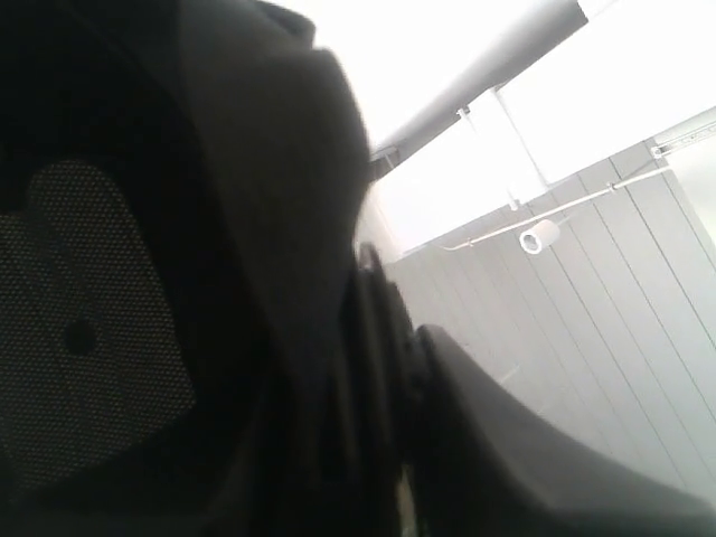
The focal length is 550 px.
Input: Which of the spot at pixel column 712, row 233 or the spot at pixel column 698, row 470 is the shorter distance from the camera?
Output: The spot at pixel column 712, row 233.
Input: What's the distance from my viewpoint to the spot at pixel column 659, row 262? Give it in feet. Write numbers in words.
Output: Ten feet.
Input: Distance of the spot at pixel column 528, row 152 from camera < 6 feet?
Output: No.
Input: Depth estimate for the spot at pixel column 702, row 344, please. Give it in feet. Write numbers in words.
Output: Ten feet.
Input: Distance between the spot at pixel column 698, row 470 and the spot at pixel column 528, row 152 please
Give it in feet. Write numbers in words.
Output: Seven feet.
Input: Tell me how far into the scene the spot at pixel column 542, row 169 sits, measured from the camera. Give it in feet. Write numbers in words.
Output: Eight feet.
